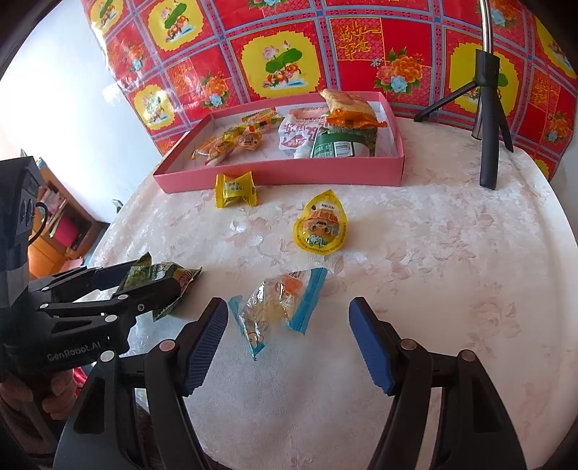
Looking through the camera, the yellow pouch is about 14.7 cm away.
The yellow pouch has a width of 3.7 cm.
